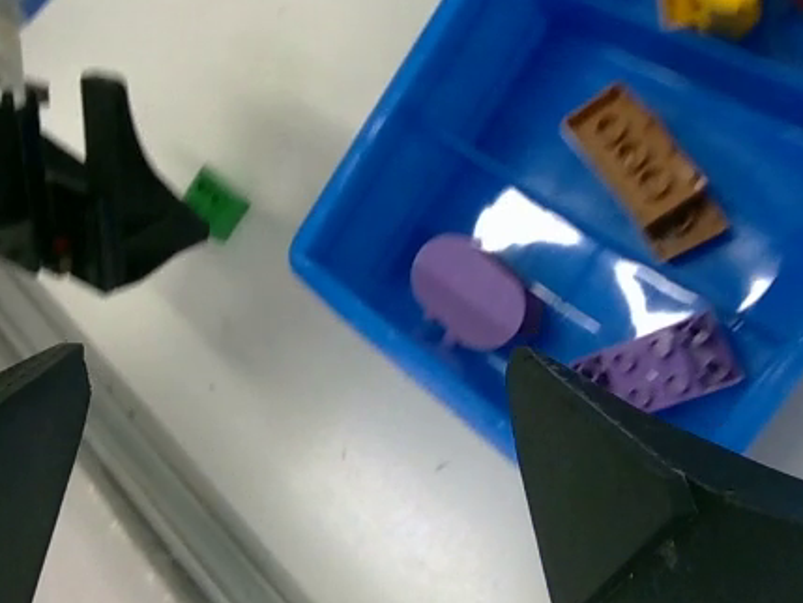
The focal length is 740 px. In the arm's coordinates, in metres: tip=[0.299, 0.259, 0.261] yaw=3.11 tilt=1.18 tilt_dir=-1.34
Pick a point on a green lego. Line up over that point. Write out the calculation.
Green lego: pixel (214, 199)
Going straight down, the gripper lands at: (583, 410)
Offset right in the image ≈ -0.215 m
Offset up in the image ≈ 0.137 m
Image right, in the arm's axes = (cos(yaw), sin(yaw)) = (cos(3.11), sin(3.11)) = (-1.000, 0.032)
Image up, in the arm's axes = (-sin(yaw), cos(yaw)) = (-0.032, -1.000)
Move = offset right × image right + offset up × image up = -0.215 × (-1.000, 0.032) + 0.137 × (-0.032, -1.000) = (0.211, -0.144) m
New position = tip + move = (0.299, 0.259) + (0.211, -0.144) = (0.510, 0.115) m
Length of the move = √(0.211² + (-0.144)²) = 0.255 m
Lined up to begin with (within 0.02 m)? 0.255 ≥ 0.02, so no
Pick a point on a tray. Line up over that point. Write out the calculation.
Tray: pixel (790, 122)
Going straight down, the gripper lands at: (583, 410)
Offset right in the image ≈ 0.098 m
Offset up in the image ≈ 0.116 m
Image right, in the arm's axes = (cos(yaw), sin(yaw)) = (cos(3.11), sin(3.11)) = (-1.000, 0.032)
Image up, in the arm's axes = (-sin(yaw), cos(yaw)) = (-0.032, -1.000)
Move = offset right × image right + offset up × image up = 0.098 × (-1.000, 0.032) + 0.116 × (-0.032, -1.000) = (-0.102, -0.113) m
New position = tip + move = (0.299, 0.259) + (-0.102, -0.113) = (0.197, 0.146) m
Length of the move = √((-0.102)² + (-0.113)²) = 0.152 m
Lined up to begin with (within 0.02 m)? 0.152 ≥ 0.02, so no
